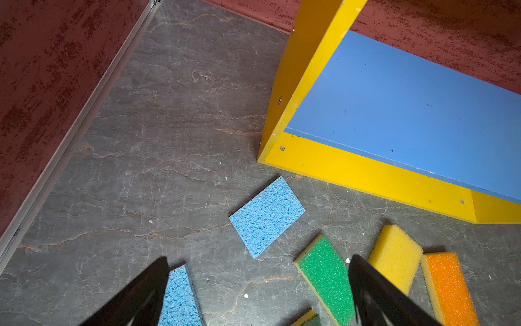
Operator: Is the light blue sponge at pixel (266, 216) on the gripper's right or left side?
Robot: right
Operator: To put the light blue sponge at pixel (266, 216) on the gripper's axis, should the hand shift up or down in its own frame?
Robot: down
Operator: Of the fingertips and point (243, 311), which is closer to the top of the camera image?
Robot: the fingertips
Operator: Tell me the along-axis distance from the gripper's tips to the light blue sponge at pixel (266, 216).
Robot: about 7.2in
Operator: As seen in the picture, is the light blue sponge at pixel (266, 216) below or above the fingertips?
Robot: above
